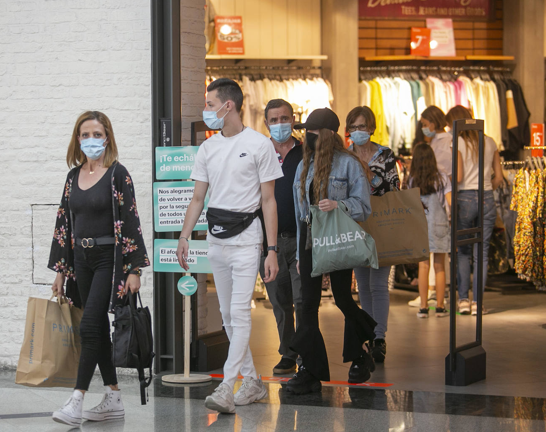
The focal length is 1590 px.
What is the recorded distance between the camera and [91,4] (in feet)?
31.5

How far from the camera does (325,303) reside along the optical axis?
50.9 feet

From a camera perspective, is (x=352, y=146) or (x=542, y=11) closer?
(x=352, y=146)

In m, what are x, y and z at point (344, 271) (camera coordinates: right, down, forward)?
(0.38, 0.29, 8.37)

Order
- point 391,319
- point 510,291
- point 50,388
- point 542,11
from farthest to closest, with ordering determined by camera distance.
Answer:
point 542,11, point 510,291, point 391,319, point 50,388

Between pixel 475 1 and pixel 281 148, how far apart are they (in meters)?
11.2

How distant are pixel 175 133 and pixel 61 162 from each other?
0.87 meters

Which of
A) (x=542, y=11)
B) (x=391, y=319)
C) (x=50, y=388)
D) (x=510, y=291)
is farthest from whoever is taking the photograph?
(x=542, y=11)

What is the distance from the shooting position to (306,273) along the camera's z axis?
8.31 m

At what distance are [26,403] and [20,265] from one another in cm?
179

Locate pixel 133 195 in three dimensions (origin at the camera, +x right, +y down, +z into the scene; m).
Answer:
(-0.66, -0.10, 7.56)

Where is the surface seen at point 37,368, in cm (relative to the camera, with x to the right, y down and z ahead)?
(-112, 73, 757)

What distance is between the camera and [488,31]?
20355 millimetres

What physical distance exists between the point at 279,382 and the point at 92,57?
7.50ft

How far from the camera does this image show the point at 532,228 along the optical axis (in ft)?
44.3

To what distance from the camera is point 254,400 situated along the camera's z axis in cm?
810

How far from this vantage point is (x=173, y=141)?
9.28 meters

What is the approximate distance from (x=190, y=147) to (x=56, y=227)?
142cm

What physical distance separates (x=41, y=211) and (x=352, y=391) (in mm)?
2453

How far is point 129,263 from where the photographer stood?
7439 millimetres

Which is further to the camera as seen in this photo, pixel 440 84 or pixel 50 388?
pixel 440 84

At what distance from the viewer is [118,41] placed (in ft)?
31.3
